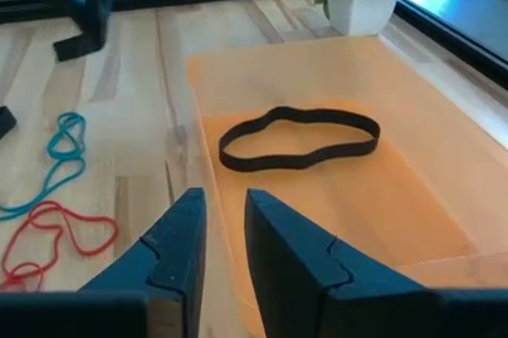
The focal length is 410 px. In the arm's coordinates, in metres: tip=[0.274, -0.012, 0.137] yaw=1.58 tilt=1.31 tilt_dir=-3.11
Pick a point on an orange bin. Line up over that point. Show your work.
Orange bin: at (436, 204)
Spot straight below the gripper: below the image
Error right in the image ≈ 0.157 m
Error up in the image ≈ 0.143 m
Image right, in the arm's axes = (cos(yaw), sin(yaw)) = (cos(1.58), sin(1.58)) = (-0.009, 1.000)
Image up, in the arm's axes = (-sin(yaw), cos(yaw)) = (-1.000, -0.009)
Move = error right × image right + error up × image up = 0.157 × (-0.009, 1.000) + 0.143 × (-1.000, -0.009) = (-0.144, 0.156) m
New position = tip + move = (0.274, -0.012) + (-0.144, 0.156) = (0.130, 0.144) m
Length of the move = √((-0.144)² + 0.156²) = 0.212 m
Lined up already (within 0.02 m)? 0.212 ≥ 0.02, so no
